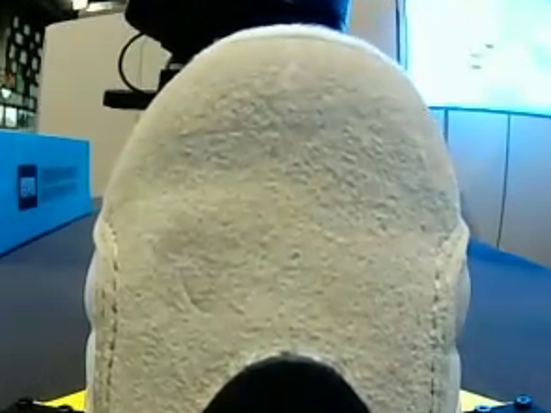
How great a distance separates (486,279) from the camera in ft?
1.165

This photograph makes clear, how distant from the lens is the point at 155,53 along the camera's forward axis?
2291mm

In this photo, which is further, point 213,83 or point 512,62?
point 512,62

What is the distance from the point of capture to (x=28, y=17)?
4761mm

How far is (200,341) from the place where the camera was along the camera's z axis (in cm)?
5.2

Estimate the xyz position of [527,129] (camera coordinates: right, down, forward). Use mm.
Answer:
(1627, -521, 2154)

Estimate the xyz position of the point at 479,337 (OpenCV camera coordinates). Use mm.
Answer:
(133, 83, 223)

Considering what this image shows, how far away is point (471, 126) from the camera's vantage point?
7.229 feet

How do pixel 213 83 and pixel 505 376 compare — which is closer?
pixel 213 83

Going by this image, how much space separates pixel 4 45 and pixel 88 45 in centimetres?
380.4

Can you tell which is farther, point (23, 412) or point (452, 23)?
point (452, 23)

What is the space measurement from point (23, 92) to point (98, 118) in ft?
12.544

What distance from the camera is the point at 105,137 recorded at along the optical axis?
238.7 cm

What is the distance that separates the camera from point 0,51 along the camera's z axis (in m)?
4.510

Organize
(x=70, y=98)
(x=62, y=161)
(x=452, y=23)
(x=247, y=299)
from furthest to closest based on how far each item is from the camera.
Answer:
(x=70, y=98) → (x=452, y=23) → (x=62, y=161) → (x=247, y=299)

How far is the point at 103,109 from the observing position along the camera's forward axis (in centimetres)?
236.9

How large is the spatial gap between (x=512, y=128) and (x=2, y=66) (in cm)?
626.2

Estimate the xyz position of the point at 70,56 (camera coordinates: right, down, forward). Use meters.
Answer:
(-1.416, -1.056, 2.339)

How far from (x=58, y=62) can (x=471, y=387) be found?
2.935m

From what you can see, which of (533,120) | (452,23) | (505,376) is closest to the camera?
(505,376)

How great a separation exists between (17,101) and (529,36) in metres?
6.128

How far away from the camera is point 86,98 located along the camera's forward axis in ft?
7.755

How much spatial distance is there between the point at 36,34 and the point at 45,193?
20.326 feet
